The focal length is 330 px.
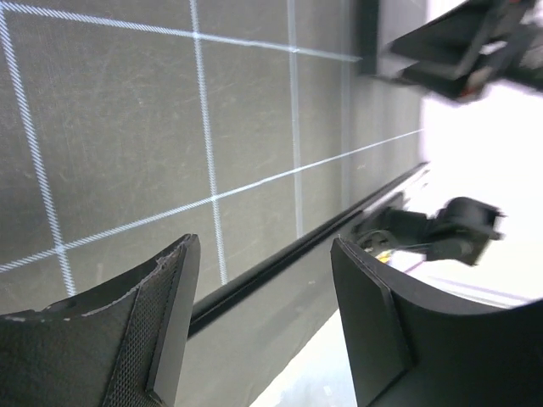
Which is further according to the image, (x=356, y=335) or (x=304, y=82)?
(x=304, y=82)

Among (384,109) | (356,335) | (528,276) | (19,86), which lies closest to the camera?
(356,335)

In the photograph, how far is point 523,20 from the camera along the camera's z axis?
29.3cm

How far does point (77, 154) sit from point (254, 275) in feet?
0.573

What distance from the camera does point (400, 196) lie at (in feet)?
1.887

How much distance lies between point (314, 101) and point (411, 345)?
296 mm

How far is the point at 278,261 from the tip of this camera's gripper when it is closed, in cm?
17.4

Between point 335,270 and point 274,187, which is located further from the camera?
point 274,187

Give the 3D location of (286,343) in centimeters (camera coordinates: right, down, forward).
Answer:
(1.4, 14.1, 33.8)

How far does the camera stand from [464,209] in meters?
0.436

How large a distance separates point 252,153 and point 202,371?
17.3cm

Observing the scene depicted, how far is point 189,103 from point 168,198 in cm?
6.3

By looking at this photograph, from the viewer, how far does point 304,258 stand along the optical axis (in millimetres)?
351

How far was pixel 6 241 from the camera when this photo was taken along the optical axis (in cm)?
14.6

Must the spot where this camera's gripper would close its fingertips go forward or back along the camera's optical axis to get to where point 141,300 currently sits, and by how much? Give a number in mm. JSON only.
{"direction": "back", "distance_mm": 65}

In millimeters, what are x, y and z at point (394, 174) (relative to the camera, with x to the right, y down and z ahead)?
(205, -53, 560)

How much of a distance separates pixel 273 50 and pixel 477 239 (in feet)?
1.105

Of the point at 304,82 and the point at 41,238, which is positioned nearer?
the point at 41,238

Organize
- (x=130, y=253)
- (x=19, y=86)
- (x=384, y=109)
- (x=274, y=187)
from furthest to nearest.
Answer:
(x=384, y=109), (x=274, y=187), (x=130, y=253), (x=19, y=86)

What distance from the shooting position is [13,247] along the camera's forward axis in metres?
0.148

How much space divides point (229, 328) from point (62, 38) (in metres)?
0.221

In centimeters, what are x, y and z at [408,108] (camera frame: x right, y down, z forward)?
(23.9, -16.9, 58.0)

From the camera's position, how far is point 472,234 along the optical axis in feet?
1.357

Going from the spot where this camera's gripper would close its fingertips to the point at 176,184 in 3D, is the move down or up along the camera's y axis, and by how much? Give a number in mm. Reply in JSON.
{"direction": "up", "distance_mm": 32}

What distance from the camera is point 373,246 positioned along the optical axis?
48.1 centimetres

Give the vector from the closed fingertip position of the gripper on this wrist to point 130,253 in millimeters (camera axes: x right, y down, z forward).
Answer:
(-80, 10, 45)

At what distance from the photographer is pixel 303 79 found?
0.314m
